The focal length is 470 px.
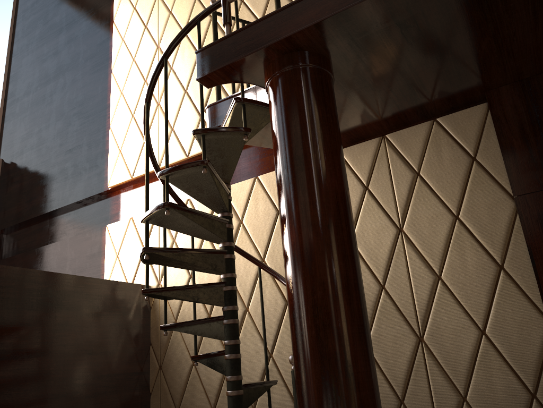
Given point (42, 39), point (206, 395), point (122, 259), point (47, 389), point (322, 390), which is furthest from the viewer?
point (42, 39)

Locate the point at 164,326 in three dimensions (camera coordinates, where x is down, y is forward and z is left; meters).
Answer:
(0.66, 2.55, 0.58)

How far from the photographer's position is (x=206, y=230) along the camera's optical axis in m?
2.41

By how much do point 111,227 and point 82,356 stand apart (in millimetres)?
1264

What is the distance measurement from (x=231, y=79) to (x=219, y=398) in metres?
1.95

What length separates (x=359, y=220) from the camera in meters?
2.76

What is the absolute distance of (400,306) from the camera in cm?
251

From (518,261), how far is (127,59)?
12.0ft

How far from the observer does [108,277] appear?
148 inches

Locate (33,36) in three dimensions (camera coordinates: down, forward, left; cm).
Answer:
(-195, 549, 278)

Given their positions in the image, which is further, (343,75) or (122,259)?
(122,259)

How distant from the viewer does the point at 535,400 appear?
2101 millimetres

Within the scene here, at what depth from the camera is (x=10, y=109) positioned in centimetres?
534

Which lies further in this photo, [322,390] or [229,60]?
[229,60]

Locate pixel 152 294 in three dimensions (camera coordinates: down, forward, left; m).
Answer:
(0.47, 2.45, 0.62)

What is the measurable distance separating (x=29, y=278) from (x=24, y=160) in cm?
267

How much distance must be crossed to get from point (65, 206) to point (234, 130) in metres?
2.75

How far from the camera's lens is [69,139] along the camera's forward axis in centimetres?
458

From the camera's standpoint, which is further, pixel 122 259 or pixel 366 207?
pixel 122 259

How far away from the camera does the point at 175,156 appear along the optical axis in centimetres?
369

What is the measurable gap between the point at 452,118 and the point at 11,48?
17.6ft

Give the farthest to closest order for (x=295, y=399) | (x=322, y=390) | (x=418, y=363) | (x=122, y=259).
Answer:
(x=122, y=259) > (x=418, y=363) > (x=295, y=399) > (x=322, y=390)

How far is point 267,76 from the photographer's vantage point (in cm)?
217
